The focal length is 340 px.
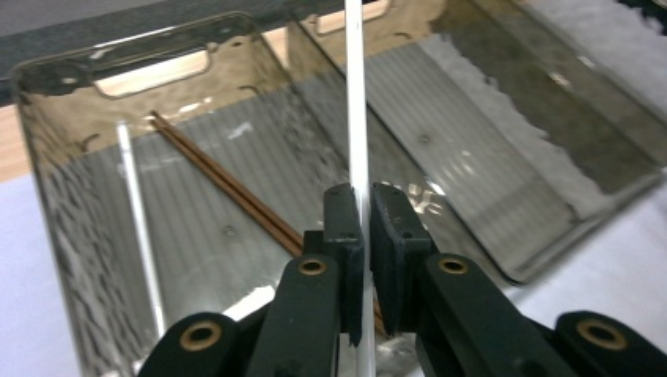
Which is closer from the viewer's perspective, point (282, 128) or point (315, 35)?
point (282, 128)

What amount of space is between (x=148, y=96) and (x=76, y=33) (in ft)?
4.105

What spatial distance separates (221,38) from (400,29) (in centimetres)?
19.9

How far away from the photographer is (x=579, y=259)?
0.273 m

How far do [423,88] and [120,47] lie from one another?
26.0cm

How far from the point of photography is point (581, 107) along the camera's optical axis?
0.252 m

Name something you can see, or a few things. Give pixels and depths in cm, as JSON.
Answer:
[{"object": "bin", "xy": [55, 157], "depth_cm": 20.5}, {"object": "white chopstick", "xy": [357, 95], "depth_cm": 9.5}]

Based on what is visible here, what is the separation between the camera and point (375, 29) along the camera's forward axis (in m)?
0.349

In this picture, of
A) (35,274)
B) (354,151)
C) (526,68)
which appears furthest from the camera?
(526,68)

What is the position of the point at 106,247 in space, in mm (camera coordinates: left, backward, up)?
(145, -218, -38)

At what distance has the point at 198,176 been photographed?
26.6 centimetres

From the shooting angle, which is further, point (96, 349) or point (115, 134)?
point (115, 134)

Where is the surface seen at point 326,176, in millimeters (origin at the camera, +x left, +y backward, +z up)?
(4, -241, 8)

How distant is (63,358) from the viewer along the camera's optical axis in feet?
0.655

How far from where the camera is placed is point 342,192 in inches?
3.71

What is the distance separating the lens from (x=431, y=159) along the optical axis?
0.300 meters

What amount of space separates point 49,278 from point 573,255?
38.3 cm

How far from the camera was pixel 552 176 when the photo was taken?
29.6 centimetres
